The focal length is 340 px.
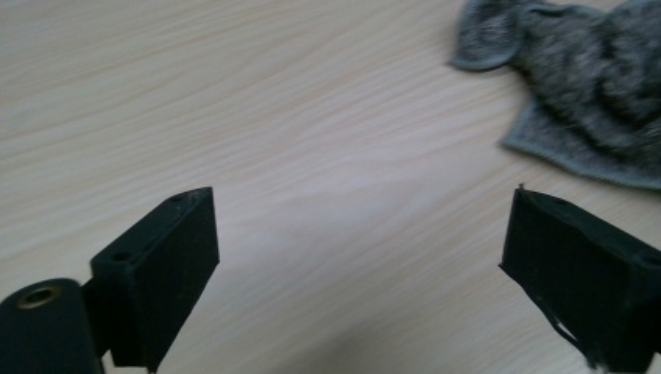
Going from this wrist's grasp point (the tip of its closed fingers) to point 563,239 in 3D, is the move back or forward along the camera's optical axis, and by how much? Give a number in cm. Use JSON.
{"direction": "back", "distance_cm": 3.8}

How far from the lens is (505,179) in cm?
17.1

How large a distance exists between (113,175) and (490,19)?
9.40 inches

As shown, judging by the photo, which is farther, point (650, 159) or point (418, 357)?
point (650, 159)

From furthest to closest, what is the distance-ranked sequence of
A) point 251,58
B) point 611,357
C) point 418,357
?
point 251,58, point 418,357, point 611,357

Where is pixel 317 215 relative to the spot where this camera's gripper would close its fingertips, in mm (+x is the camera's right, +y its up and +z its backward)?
(-16, -7, -53)

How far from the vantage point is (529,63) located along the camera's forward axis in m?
0.194

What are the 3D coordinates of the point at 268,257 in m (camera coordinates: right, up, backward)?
(-0.029, -0.033, -0.157)

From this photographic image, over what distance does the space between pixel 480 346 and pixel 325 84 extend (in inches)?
6.31

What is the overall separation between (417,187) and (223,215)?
98 mm

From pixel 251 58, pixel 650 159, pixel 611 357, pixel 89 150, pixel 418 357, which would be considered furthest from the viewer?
pixel 251 58

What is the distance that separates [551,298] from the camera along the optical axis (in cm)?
8.0

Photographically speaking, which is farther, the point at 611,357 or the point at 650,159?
the point at 650,159

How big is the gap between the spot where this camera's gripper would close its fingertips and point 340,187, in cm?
6.0

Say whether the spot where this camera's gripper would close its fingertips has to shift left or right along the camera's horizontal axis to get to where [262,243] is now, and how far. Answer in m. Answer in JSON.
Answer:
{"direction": "left", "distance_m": 0.042}

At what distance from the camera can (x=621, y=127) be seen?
16.8 cm

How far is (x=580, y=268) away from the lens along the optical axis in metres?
0.071

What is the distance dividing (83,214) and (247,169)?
86 mm

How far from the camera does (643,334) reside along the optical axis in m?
0.061

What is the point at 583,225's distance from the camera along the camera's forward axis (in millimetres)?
72

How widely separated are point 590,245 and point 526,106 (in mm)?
147

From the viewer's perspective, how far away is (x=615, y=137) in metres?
0.168

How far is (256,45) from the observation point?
9.02 inches

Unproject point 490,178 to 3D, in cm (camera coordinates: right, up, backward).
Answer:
(8.1, 0.5, -17.2)

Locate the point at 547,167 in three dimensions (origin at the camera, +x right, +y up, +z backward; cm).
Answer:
(11.2, 1.0, -17.4)

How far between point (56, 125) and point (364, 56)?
193 millimetres
